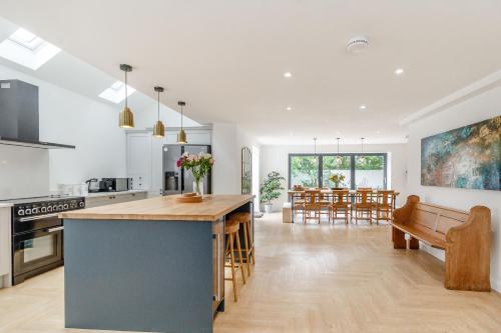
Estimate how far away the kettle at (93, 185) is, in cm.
552.3
